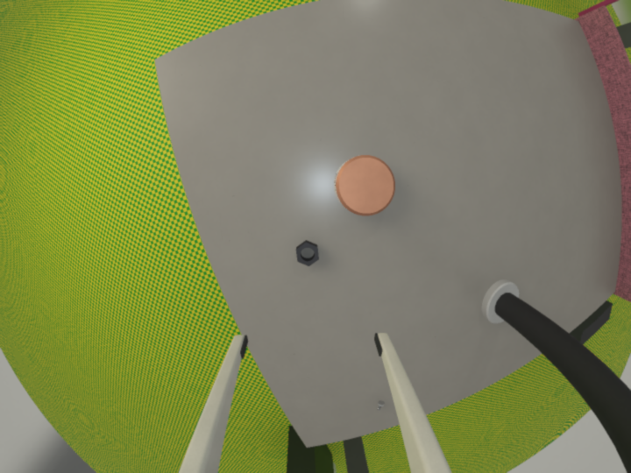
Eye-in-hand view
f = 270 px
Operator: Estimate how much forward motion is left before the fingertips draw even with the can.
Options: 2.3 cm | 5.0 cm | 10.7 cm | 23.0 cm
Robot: 23.0 cm
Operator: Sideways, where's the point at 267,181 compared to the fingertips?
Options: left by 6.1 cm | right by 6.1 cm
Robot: left by 6.1 cm
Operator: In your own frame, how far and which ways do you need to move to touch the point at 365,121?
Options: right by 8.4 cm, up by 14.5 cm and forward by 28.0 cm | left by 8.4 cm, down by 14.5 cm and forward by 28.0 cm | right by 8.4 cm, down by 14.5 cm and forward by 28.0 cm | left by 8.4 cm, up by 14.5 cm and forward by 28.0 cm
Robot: right by 8.4 cm, up by 14.5 cm and forward by 28.0 cm
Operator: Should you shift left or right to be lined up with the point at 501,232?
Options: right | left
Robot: right
